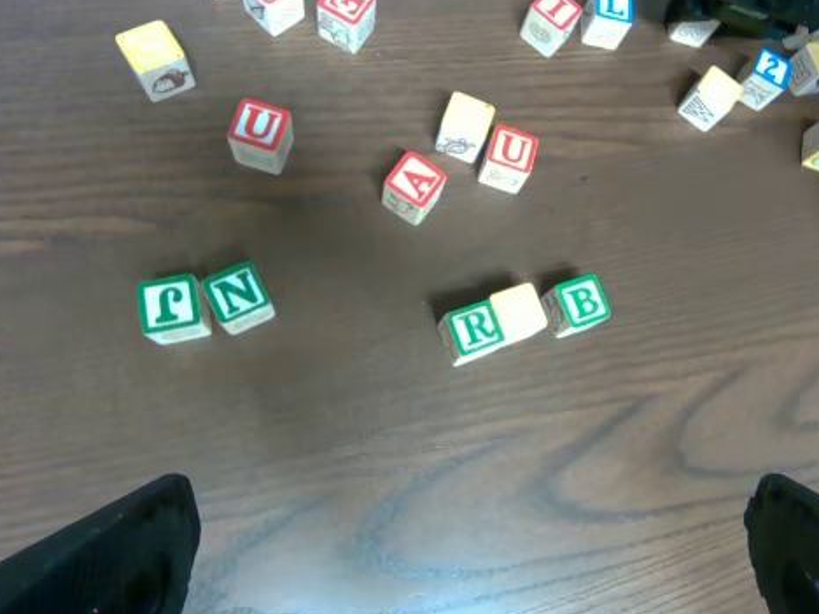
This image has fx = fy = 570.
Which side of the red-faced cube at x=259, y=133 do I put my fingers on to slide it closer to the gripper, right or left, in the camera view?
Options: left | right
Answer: left
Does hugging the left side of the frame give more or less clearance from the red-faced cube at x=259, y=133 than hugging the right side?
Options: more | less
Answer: less
